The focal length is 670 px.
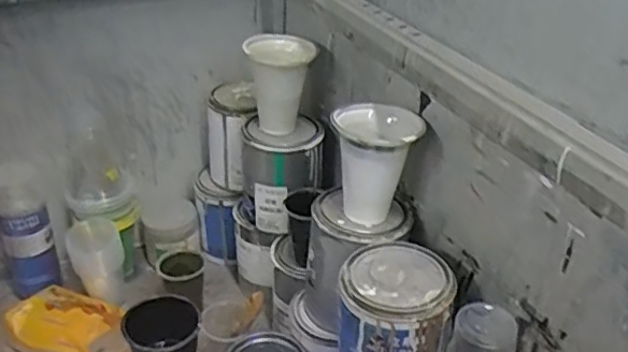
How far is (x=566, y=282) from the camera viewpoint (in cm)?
53.8

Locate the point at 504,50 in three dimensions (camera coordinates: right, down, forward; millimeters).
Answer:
(159, -104, 560)

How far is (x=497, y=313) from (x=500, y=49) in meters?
0.22

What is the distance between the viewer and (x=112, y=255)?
2.894 ft

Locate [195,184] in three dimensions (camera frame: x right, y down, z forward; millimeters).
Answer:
(-180, 12, 1020)

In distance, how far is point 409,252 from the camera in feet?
2.17

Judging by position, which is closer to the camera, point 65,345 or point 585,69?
point 585,69

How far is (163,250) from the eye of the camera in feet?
3.13

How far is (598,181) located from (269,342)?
44.5 cm

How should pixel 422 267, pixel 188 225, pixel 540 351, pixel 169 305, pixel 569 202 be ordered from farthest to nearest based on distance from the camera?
pixel 188 225 → pixel 169 305 → pixel 422 267 → pixel 540 351 → pixel 569 202

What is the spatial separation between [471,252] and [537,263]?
3.89 inches

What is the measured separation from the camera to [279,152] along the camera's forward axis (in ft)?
2.81

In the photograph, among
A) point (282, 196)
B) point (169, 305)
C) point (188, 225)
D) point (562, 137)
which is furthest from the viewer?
point (188, 225)

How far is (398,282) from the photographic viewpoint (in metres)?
0.63

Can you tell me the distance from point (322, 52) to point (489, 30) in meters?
0.32

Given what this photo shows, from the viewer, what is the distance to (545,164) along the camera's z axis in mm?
479

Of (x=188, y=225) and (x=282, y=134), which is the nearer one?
(x=282, y=134)

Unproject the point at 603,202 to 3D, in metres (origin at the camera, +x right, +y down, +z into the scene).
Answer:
(0.189, 0.017, 0.439)

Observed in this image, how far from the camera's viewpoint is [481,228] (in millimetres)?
625

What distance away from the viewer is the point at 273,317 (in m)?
0.91

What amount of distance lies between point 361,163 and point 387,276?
11.1cm

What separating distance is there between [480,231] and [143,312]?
37.4 cm
